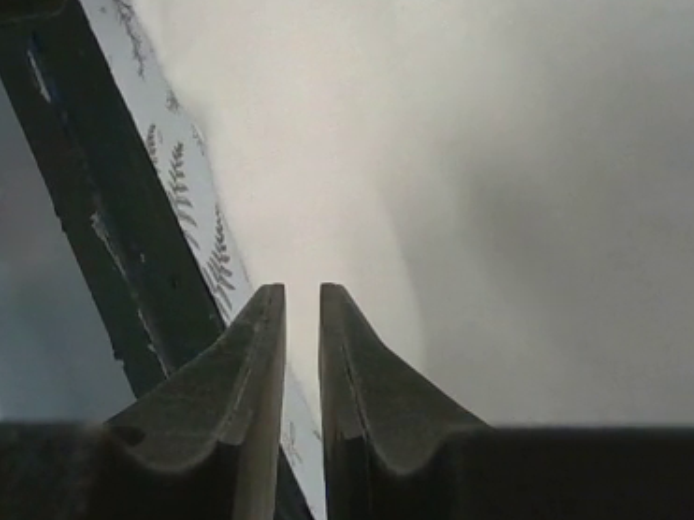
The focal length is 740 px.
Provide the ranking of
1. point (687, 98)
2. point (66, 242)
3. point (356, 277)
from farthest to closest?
point (66, 242) > point (356, 277) > point (687, 98)

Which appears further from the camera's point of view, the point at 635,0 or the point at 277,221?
the point at 277,221

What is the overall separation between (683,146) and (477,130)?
0.046m

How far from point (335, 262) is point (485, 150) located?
7.4cm

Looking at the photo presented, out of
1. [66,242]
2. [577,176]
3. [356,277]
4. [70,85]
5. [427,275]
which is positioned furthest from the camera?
[66,242]

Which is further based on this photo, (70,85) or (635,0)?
(70,85)

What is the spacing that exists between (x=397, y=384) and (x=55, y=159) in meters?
0.329

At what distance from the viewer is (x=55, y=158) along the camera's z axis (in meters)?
0.376

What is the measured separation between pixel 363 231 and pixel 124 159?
0.495 ft

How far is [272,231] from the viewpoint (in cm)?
25.0

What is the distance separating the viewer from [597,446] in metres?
0.034

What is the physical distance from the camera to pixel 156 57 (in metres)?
0.270

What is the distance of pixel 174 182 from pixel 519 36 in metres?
0.174

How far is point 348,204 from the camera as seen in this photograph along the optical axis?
0.706 feet

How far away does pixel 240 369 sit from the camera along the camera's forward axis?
10.3 cm

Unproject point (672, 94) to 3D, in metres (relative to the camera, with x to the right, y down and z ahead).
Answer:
(0.060, -0.031, 0.137)

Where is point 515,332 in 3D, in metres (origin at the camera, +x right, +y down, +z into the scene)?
(0.041, 0.017, 0.184)

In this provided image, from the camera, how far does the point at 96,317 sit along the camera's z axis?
0.407 m

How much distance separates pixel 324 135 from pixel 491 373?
81mm

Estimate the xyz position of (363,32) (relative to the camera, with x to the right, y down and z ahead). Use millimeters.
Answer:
(4, -59, 187)

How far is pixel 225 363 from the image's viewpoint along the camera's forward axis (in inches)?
4.09

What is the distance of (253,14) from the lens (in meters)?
0.219
